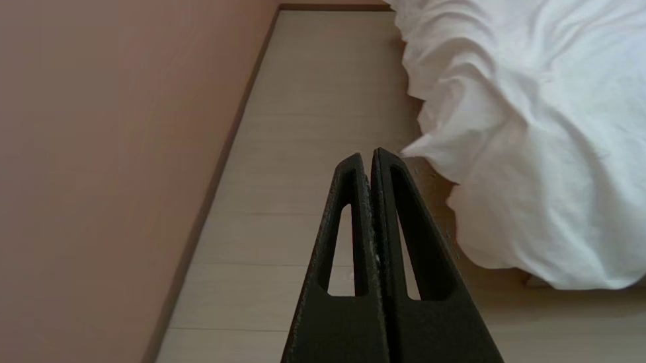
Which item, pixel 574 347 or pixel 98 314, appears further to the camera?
pixel 574 347

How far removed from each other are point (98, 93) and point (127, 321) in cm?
43.0

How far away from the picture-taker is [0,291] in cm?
51.1

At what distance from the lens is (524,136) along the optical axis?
681mm

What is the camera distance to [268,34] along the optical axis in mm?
2320

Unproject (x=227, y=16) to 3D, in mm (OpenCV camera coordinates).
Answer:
(-333, -579, 1514)

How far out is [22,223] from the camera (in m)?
0.55

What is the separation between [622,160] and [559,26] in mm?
296

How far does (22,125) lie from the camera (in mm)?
549

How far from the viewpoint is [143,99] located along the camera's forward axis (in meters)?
0.89

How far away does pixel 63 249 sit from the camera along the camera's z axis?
0.63 m

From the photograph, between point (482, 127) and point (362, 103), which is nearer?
point (482, 127)

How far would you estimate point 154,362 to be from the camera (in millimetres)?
932

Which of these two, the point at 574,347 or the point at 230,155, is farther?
the point at 230,155

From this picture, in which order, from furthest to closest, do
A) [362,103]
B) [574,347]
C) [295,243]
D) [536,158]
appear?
[362,103]
[295,243]
[574,347]
[536,158]

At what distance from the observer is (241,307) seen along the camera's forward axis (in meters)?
1.04

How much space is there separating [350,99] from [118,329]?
1318mm

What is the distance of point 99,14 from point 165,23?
28.8 centimetres

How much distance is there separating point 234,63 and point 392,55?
887 mm

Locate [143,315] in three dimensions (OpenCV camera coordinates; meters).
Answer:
(-0.372, 0.279, 0.895)

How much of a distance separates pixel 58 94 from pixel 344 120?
1200 millimetres

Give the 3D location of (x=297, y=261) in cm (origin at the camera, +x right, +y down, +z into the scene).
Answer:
(-6.7, 21.3, 115.2)

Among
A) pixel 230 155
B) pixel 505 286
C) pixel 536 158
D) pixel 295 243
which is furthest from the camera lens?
pixel 230 155
